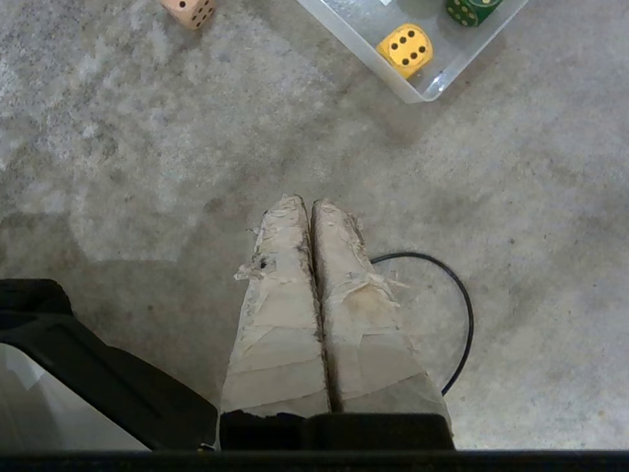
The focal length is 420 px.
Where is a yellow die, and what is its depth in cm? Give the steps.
Pixel: (405, 48)
Edge pixels: (391, 65), (425, 32)
Span in the image = sqrt((425 - 391)**2 + (65 - 32)**2) = 47 px
True span ~ 5.0 cm
Distance = focal length * true span / span in the image = 420 * 5.0 / 47 = 44.7 cm
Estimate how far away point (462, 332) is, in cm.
55.4
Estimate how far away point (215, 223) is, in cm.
55.5
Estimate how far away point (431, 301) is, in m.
0.552
